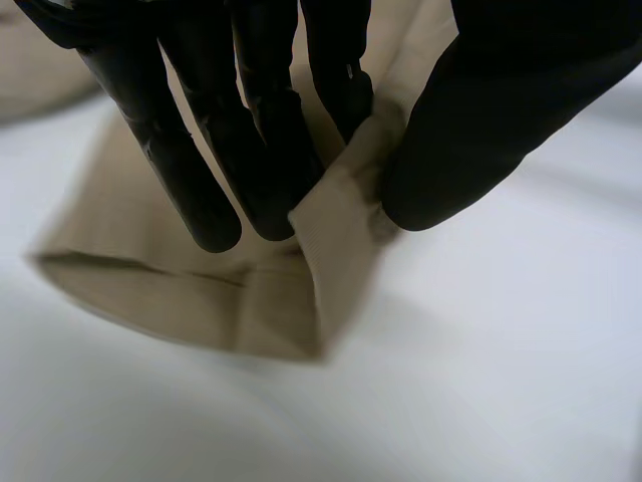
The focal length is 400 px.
Point [600, 235]: less than 20 centimetres from camera? True or false? Answer: false
dist point [563, 301] to point [573, 390] (centimeters)? Round it. Answer: 5
Could you estimate how far point [563, 301] is from the camera (centimeters)? Round it. Answer: 24
Tell me if point [594, 341] is nearer to the camera than 16 centimetres. True or false? Answer: false
Let me know whether point [598, 403] is farther from the camera than 41 centimetres. True or false? Answer: false
Estimate depth: point [573, 390]. Use centimeters. Round it. Answer: 22
depth from camera for point [4, 250]
Use centimeters. Round it. Answer: 25
Work out how far point [4, 250] is from point [594, 341]. Use centimeters. Round it. Answer: 36
